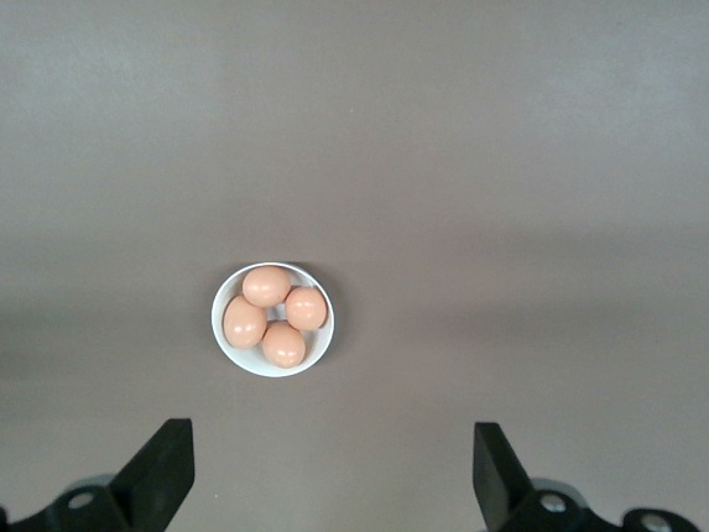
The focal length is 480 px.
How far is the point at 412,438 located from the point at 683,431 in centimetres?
32.5

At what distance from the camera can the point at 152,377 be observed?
1.770ft

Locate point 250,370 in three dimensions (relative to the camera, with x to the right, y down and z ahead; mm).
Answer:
(-104, 105, 487)

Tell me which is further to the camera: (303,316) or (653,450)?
(653,450)

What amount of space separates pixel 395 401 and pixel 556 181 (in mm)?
297

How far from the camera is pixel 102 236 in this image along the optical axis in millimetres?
498

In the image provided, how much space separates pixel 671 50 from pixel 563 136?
0.129 metres

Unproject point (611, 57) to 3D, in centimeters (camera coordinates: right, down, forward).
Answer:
(25.1, -20.3, 45.1)

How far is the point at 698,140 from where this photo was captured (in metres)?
0.471

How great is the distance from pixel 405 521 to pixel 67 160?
21.94 inches

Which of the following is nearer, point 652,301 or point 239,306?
point 239,306

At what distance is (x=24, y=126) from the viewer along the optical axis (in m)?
0.470

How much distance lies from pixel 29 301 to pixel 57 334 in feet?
0.149

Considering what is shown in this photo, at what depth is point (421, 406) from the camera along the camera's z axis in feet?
1.801

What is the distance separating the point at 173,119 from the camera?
0.467 meters

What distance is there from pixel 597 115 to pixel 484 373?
296mm

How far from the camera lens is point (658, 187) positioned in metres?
0.484

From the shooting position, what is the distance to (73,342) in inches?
20.81

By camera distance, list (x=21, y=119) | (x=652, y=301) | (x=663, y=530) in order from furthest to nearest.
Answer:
(x=652, y=301), (x=21, y=119), (x=663, y=530)

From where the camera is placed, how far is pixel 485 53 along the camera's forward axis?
17.75 inches

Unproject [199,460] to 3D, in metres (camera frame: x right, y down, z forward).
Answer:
(-0.181, 0.229, 0.568)

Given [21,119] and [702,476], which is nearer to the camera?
[21,119]

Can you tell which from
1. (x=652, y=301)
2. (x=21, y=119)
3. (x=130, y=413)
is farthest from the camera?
(x=130, y=413)
